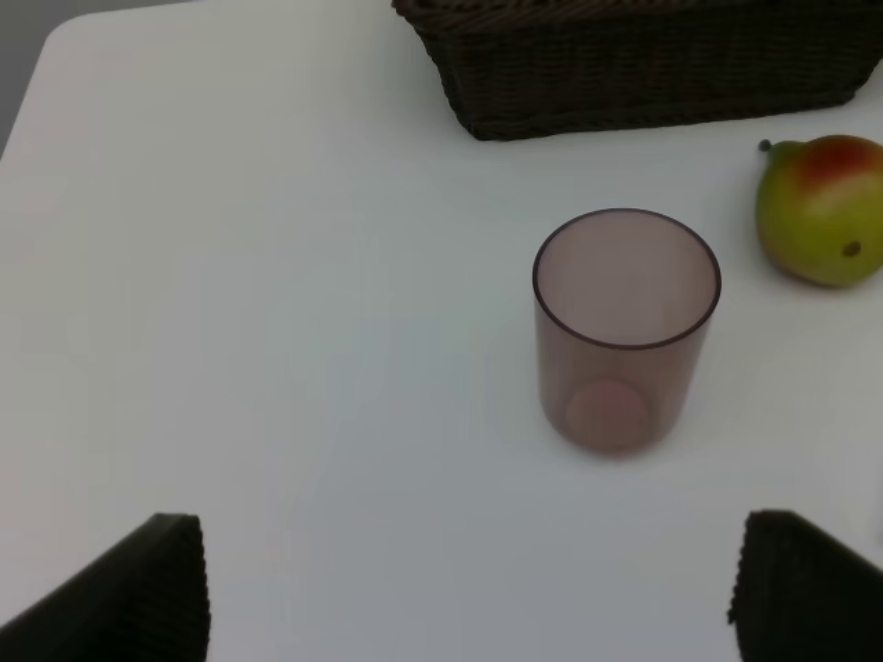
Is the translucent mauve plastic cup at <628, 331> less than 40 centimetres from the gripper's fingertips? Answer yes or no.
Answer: yes
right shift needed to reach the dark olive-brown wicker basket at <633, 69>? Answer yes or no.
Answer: yes
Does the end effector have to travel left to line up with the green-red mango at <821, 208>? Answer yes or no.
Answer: no
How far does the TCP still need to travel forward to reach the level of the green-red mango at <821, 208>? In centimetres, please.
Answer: roughly 25 centimetres
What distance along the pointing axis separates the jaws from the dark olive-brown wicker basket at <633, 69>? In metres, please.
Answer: roughly 0.33 metres
